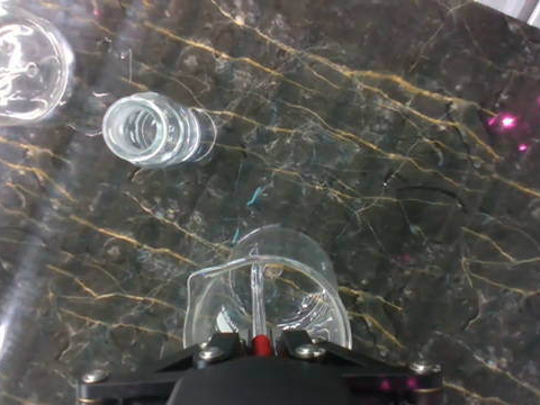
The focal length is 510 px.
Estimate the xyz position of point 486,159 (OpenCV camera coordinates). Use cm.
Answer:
(14.6, -2.9, 34.5)

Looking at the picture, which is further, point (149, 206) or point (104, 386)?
point (149, 206)

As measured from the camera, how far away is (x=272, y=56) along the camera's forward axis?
0.346 meters

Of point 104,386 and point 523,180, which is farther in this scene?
point 523,180

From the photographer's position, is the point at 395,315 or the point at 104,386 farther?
the point at 395,315

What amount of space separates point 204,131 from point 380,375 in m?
0.260

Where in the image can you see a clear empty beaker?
(268, 295)

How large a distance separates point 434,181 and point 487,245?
0.058 m

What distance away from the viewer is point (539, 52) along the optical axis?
334 millimetres

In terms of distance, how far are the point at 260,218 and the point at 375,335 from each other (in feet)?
0.384

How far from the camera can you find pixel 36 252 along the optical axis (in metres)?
0.374

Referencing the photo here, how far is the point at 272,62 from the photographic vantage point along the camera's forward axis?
0.346m

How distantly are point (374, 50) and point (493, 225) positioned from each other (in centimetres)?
14.5

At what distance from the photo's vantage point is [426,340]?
363mm

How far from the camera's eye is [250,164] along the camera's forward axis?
356mm

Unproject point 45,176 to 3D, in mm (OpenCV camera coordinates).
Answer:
(-161, -19, 366)

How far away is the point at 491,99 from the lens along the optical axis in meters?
0.340

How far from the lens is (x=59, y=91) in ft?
1.168
